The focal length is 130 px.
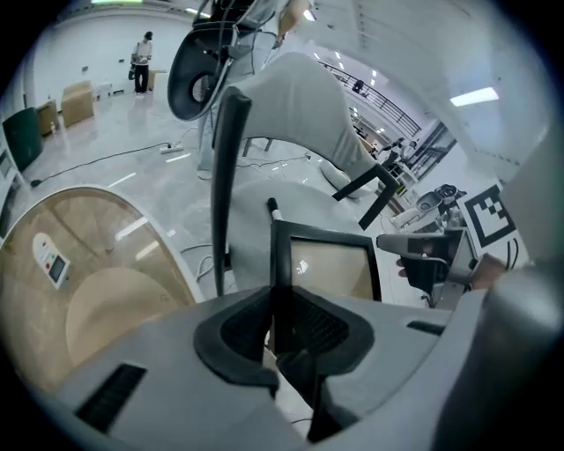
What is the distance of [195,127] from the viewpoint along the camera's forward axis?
1222 mm

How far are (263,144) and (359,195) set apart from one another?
1456 millimetres

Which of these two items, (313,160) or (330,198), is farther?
(313,160)

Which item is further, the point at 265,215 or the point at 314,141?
the point at 314,141

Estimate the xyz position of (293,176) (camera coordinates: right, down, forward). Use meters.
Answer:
(0.136, -0.502, 1.373)

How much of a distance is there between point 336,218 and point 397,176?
14.993 feet

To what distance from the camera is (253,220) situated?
0.251 metres

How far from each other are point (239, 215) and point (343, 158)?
425 millimetres

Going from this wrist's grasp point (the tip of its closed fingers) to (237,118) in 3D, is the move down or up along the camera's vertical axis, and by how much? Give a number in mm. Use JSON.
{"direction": "up", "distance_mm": 134}

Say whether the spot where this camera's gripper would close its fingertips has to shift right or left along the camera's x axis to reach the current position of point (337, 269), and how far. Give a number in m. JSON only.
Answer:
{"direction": "right", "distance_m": 0.055}

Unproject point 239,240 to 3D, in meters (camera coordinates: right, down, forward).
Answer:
(-0.069, 0.028, 0.216)

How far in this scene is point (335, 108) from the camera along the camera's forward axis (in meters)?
0.337

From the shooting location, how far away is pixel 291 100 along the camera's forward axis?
28.9 centimetres

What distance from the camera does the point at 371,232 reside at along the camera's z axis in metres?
1.498

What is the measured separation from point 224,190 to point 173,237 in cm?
63.3

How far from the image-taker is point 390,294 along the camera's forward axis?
102.2 cm

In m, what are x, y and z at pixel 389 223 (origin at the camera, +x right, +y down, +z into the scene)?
(2.030, -0.002, 2.056)

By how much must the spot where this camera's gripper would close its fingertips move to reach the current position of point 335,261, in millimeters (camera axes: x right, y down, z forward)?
(53, -12, 28)

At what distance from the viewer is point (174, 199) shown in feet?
2.143

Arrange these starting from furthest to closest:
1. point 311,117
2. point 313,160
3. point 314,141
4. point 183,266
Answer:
point 313,160, point 314,141, point 311,117, point 183,266

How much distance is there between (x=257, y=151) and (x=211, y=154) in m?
0.695

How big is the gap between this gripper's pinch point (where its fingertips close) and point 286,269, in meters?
0.014

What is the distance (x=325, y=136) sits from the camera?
40.3 centimetres

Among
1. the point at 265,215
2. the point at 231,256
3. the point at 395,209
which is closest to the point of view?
the point at 231,256

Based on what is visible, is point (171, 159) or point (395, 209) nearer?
point (171, 159)

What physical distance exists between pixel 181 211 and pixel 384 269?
1877mm

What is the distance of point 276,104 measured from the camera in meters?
0.270
